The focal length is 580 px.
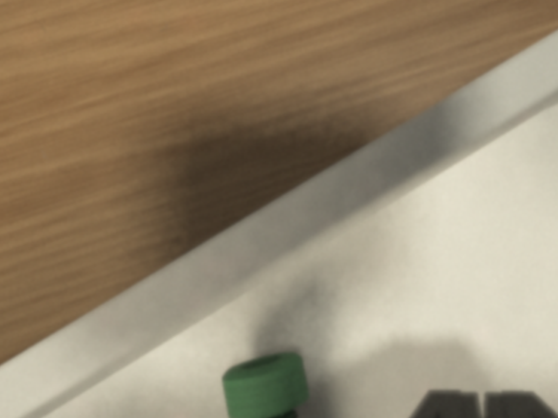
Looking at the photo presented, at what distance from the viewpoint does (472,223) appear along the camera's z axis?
118 mm

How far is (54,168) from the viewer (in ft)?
0.448

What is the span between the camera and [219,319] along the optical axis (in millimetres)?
126

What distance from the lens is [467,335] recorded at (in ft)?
0.385

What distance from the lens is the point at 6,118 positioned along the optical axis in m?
0.139

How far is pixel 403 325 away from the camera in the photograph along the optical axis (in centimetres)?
12.0
